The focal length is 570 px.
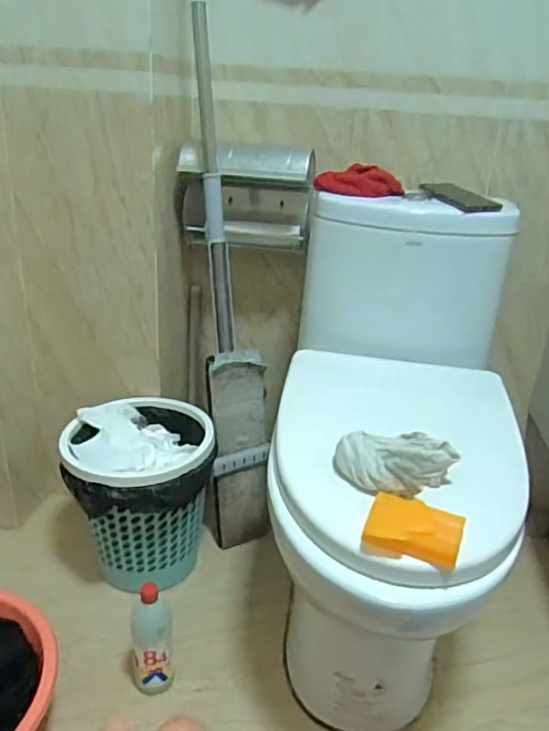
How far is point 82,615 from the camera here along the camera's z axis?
1.011 m

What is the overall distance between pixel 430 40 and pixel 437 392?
599 millimetres

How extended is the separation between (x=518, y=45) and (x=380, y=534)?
841mm

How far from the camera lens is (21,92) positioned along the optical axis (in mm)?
945

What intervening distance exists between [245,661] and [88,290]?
0.712 metres

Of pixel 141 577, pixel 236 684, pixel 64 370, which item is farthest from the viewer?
pixel 64 370

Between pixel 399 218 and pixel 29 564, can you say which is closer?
pixel 399 218

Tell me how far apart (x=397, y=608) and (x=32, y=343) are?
841 mm

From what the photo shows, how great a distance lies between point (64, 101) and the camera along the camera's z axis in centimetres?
94.7

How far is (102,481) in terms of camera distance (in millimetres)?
922

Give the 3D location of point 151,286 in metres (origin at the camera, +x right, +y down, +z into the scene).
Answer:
(-0.227, -0.146, 1.062)

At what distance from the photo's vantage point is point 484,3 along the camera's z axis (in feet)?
3.018

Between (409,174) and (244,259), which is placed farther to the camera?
(244,259)

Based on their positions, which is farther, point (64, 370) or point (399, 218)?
point (64, 370)

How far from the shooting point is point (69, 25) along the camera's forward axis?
0.884m

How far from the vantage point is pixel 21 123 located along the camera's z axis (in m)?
0.967

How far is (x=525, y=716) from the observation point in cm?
91.9

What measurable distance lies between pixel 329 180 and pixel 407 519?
2.075ft

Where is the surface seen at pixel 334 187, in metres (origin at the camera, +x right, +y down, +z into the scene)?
(0.104, -0.311, 1.002)

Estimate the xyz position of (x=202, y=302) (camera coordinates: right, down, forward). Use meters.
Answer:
(-0.159, -0.141, 1.272)

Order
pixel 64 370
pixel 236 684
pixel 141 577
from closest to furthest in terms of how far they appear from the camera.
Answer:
pixel 236 684 → pixel 141 577 → pixel 64 370

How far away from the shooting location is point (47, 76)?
3.049 ft

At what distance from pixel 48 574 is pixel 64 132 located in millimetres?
806
